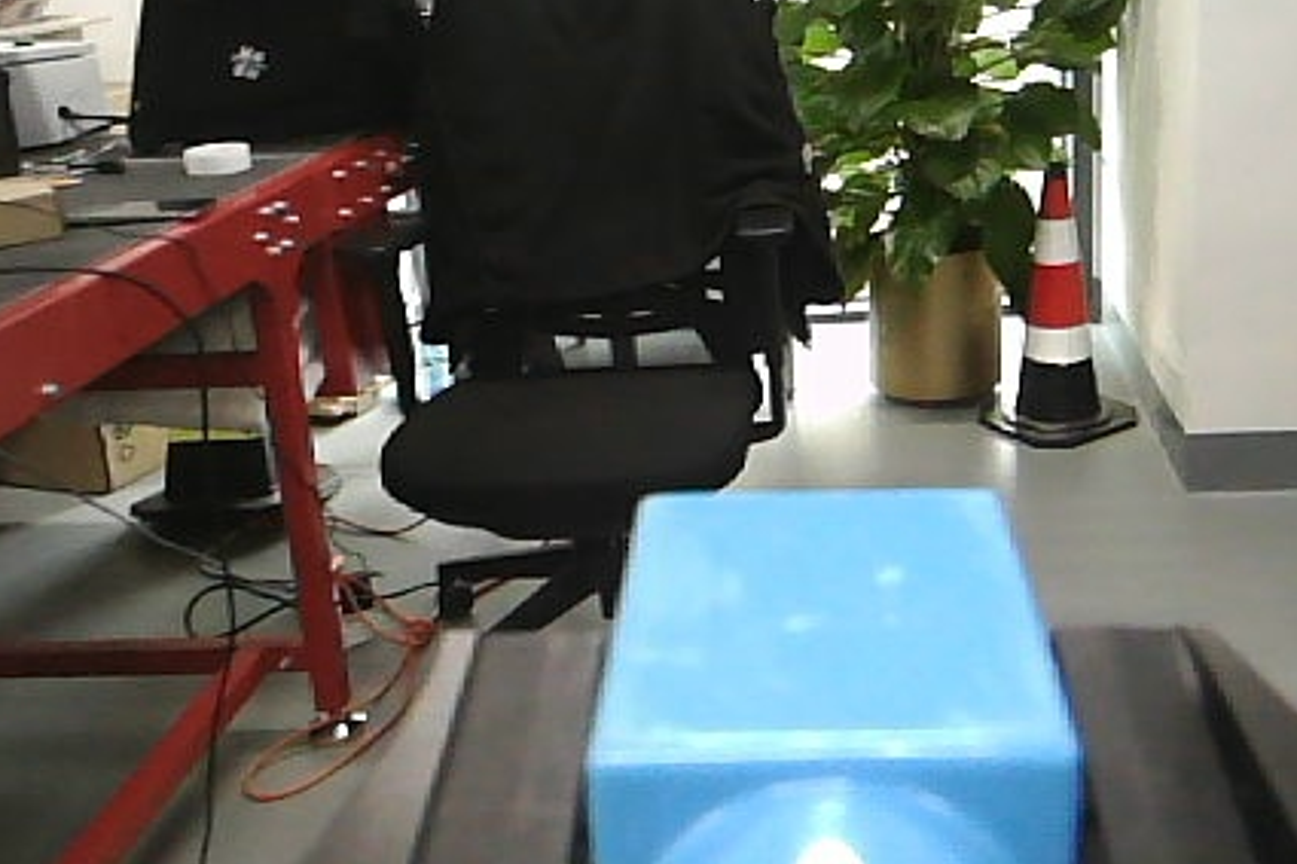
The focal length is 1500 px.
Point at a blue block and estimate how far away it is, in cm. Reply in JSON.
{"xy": [837, 746], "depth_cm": 8.4}
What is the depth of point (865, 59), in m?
2.98
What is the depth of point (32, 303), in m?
1.51
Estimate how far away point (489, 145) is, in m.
2.23
